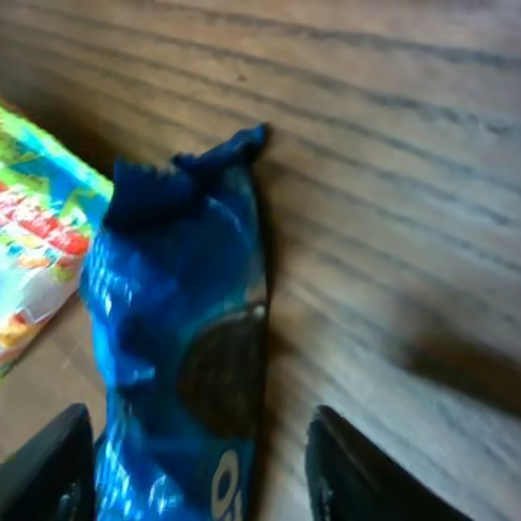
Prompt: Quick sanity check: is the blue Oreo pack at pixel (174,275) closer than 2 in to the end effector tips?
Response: yes

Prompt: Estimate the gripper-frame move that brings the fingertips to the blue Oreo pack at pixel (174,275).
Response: 0.2 in to the left, 1.0 in up, 0.9 in forward

